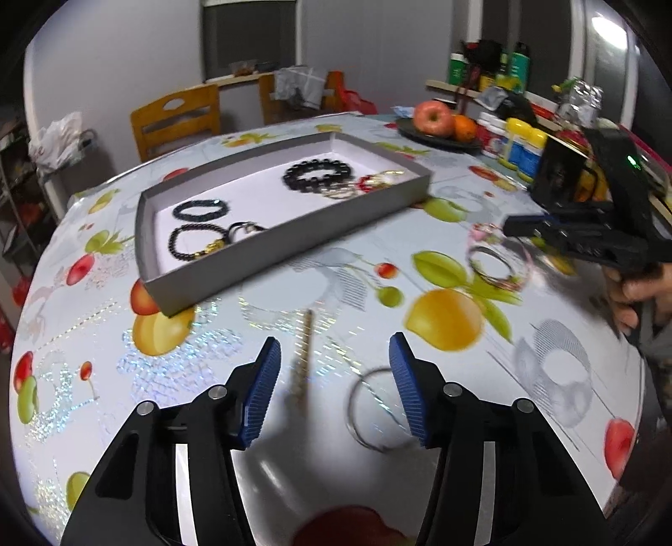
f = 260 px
- For my depth test, please say which of the spot at pixel [323, 385] and the spot at pixel [398, 186] is the farther object. Tell me briefly.
- The spot at pixel [398, 186], I'd say.
- Can you tell how far the spot at pixel [379, 109] is from the camera? Tell me briefly.
- About 120.1cm from the camera.
- Which one is more in the foreground, the spot at pixel [376, 135] or the spot at pixel [157, 319]? Tell me briefly.
- The spot at pixel [157, 319].
- Along the viewing direction, how far away is the spot at pixel [268, 436]? Answer in a sentence.
- The depth is 11.2cm.
- Is the spot at pixel [196, 207] more distant from the camera than 53cm? Write 1 for yes and 0 for no.
- 0
